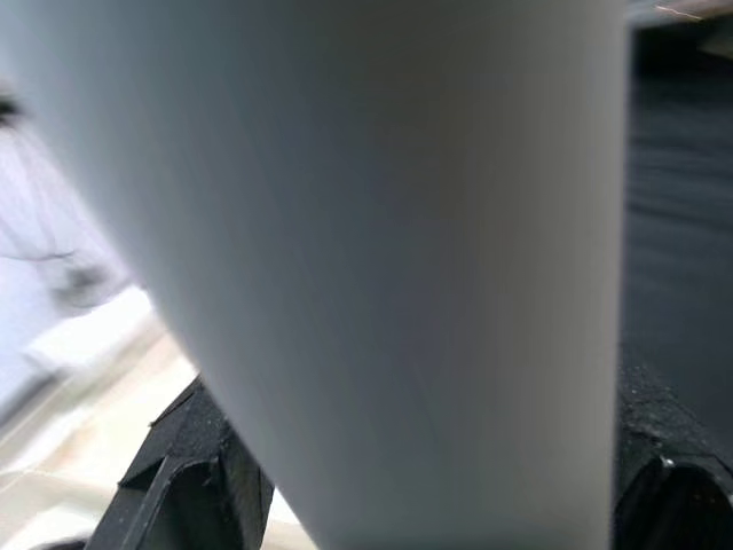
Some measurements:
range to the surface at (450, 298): 4.9cm
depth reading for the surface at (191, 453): 6.3cm
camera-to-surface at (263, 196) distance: 4.8cm
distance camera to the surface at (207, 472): 6.2cm
